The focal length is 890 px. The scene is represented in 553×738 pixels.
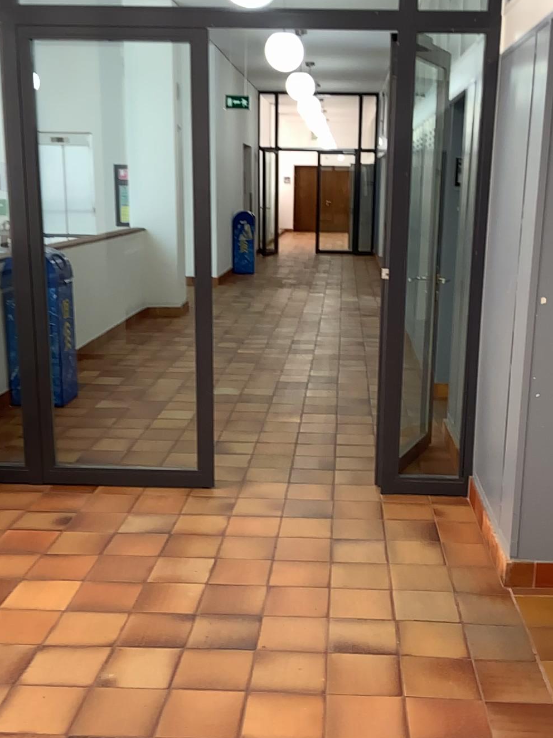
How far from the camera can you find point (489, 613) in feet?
10.9

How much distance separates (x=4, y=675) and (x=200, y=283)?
209 cm

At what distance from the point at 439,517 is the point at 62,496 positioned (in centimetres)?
188

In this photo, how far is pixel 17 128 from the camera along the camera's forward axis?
14.5 ft

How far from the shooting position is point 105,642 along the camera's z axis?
10.2ft

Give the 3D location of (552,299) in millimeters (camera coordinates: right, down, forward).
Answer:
(1068, -269, 3401)

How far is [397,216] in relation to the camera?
4.49 m

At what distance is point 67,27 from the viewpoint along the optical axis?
4260mm

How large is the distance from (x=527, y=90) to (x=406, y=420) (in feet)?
6.41

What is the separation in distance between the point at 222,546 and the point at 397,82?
2.33m

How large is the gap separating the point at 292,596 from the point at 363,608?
29 centimetres

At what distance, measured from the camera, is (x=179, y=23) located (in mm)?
4213

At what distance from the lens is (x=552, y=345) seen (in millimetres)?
3408

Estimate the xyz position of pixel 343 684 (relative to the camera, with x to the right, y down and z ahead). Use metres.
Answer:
(0.22, 1.02, 2.85)

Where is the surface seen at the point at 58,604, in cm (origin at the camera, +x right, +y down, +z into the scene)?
(-82, 89, 338)

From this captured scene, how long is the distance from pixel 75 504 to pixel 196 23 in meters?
2.37

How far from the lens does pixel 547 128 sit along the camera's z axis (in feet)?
11.0

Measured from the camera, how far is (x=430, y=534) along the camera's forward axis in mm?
4088
